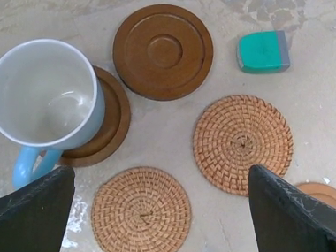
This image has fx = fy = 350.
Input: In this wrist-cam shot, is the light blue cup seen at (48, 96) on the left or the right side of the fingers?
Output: Left
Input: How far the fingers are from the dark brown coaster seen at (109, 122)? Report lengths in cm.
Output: 21.9 centimeters
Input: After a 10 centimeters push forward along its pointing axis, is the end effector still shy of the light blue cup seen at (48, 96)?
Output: Yes
